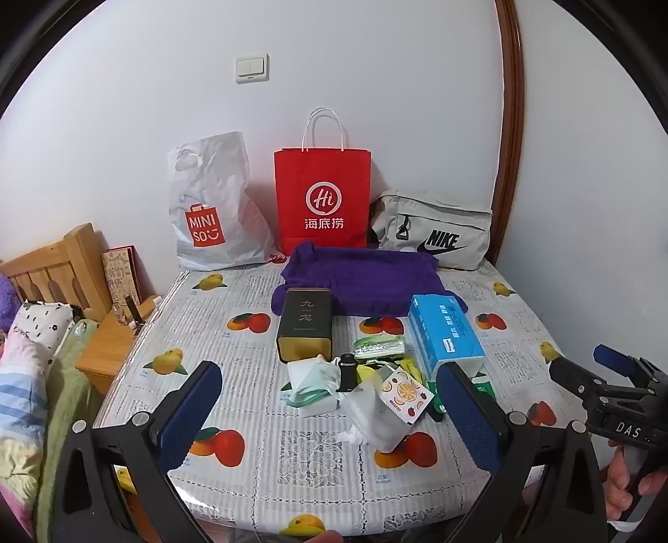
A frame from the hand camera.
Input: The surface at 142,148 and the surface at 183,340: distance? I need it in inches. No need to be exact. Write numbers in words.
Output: Twenty-four inches
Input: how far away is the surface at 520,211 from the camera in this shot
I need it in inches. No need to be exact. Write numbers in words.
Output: Twenty-five inches
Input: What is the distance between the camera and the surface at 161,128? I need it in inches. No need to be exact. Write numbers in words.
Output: Twenty inches
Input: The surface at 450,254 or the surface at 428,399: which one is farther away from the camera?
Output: The surface at 450,254
